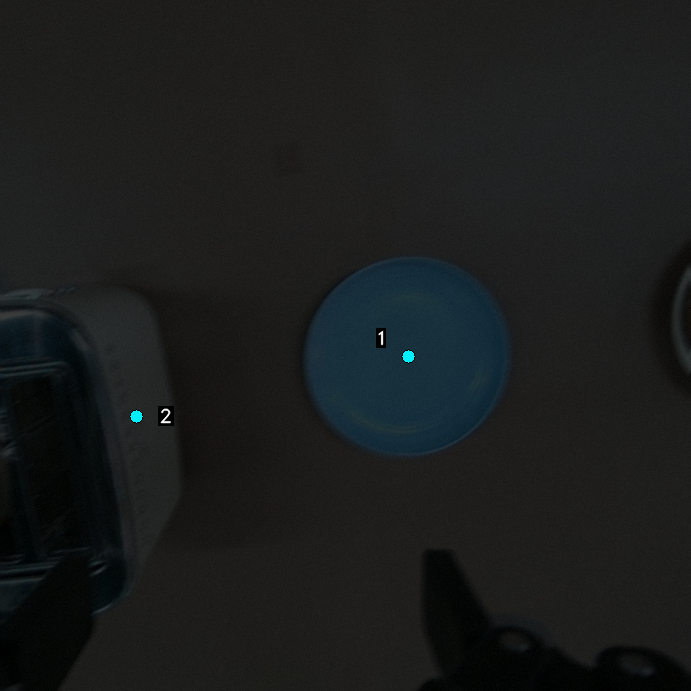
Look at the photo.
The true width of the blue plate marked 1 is 20.0 cm.
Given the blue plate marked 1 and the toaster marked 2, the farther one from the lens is the blue plate.
